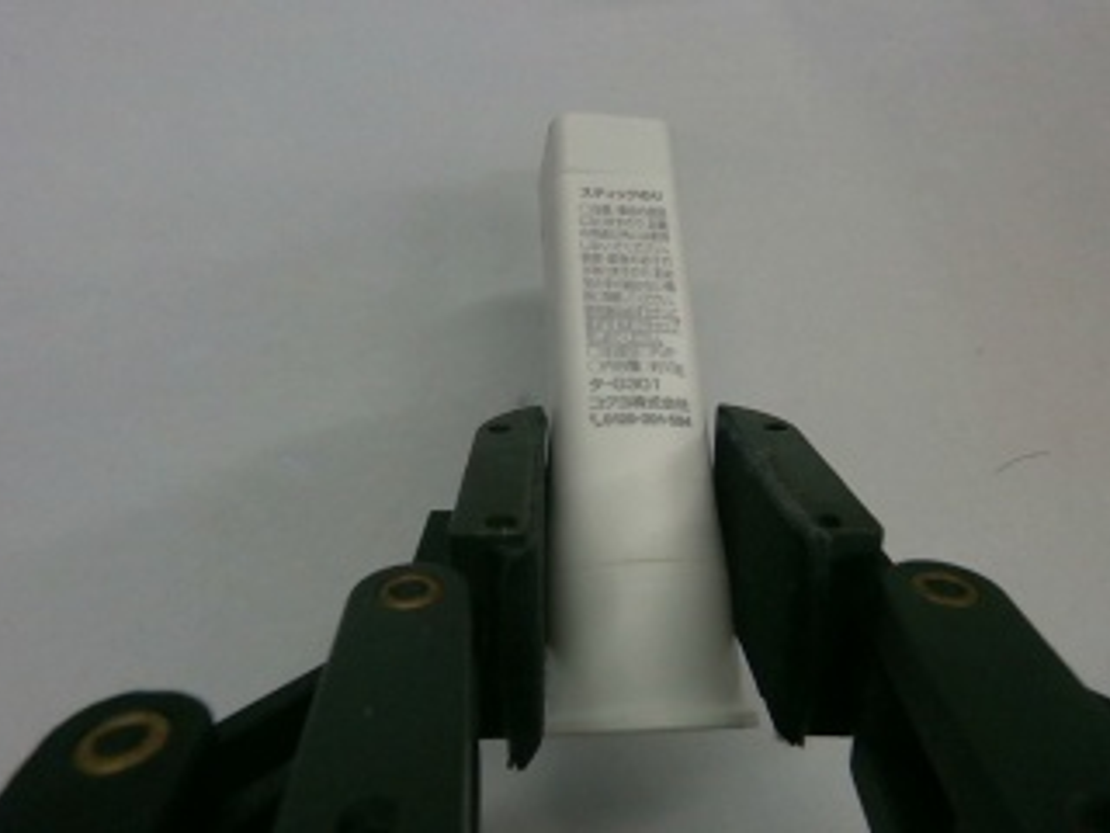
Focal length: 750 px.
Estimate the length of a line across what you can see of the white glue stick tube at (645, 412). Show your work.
True size ≈ 7.5 cm
Edge pixels: (642, 118), (650, 726)
Apparent size = √((650 − 642)² + (726 − 118)²) = 608 px
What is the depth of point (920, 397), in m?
0.154
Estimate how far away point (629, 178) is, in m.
0.096
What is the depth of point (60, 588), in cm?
11.0
